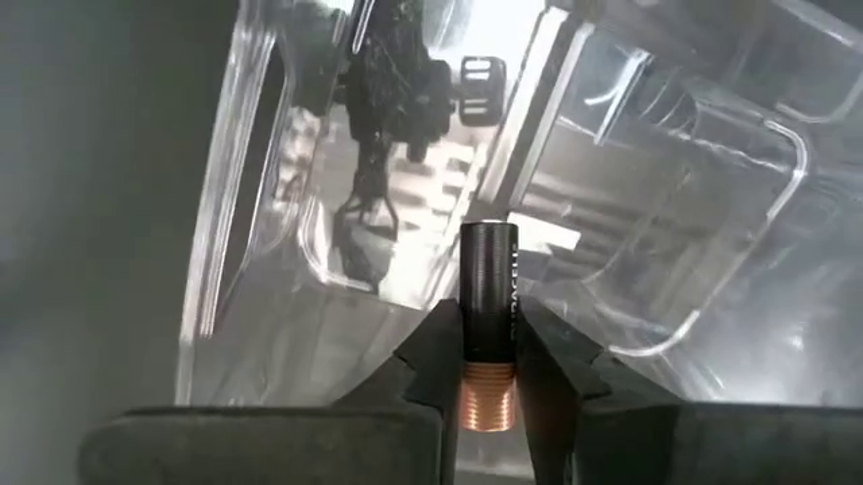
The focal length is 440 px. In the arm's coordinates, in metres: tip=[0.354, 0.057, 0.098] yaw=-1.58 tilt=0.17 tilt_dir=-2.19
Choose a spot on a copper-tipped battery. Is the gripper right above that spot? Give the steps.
Copper-tipped battery: at (490, 236)
Going straight down, the gripper lands at: (479, 318)
Error right in the picture ≈ 0.001 m
Error up in the picture ≈ 0.025 m
Picture right, in the arm's axes = (cos(yaw), sin(yaw)) = (cos(-1.58), sin(-1.58)) = (-0.009, -1.000)
Picture up, in the arm's axes = (-sin(yaw), cos(yaw)) = (1.000, -0.009)
Move = error right × picture right + error up × picture up = 0.001 × (-0.009, -1.000) + 0.025 × (1.000, -0.009) = (0.025, -0.001) m
Goal = tip + move = (0.354, 0.057) + (0.025, -0.001) = (0.379, 0.056) m
Length of the move = √(0.025² + (-0.001)²) = 0.025 m
Lined up (within 0.02 m)? 0.025 ≥ 0.02, so no
